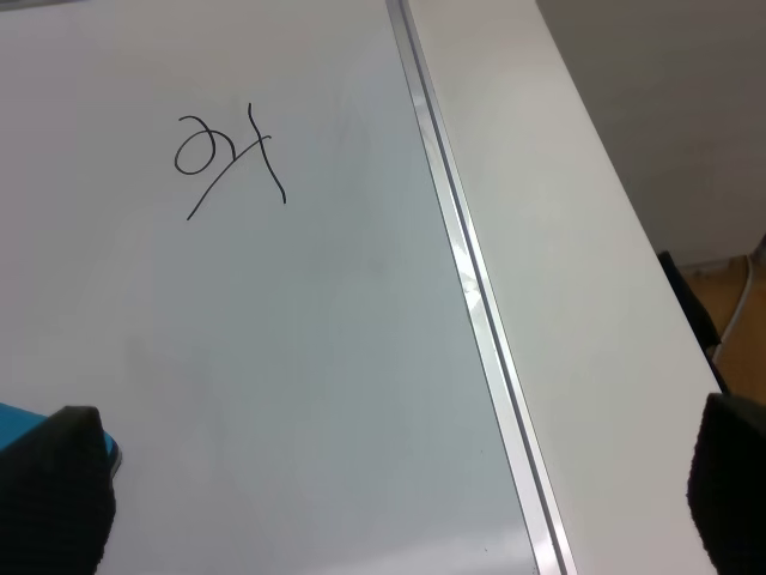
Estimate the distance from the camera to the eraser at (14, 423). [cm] 40.6 centimetres
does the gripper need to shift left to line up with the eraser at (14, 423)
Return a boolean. true
